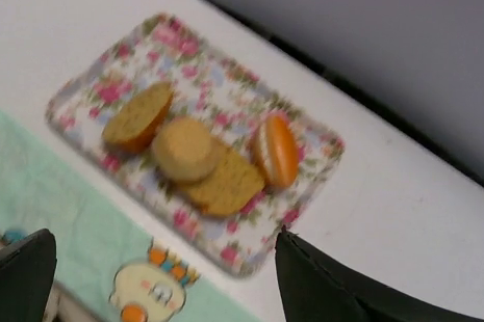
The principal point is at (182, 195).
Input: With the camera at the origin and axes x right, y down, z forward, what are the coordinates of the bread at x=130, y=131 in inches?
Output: (-2.1, -2.6, 16.6)
